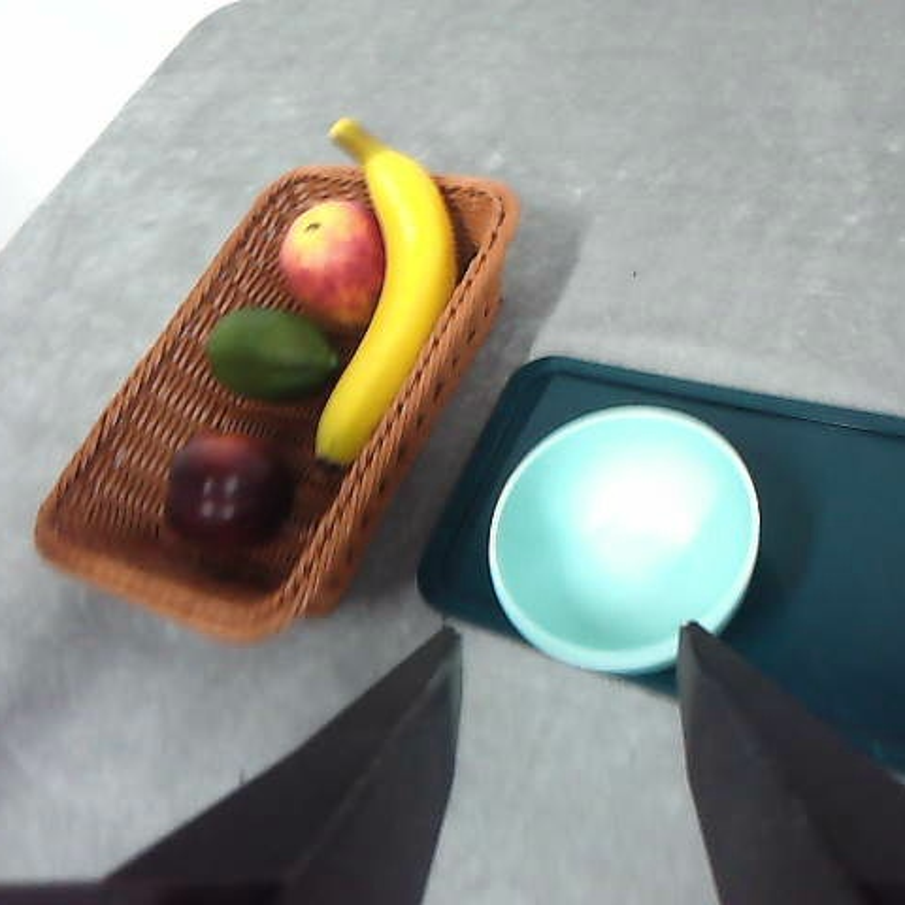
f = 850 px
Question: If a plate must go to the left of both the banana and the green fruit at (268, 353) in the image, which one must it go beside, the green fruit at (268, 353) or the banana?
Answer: the green fruit

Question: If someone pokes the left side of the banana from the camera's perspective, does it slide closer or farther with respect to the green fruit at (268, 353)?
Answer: farther

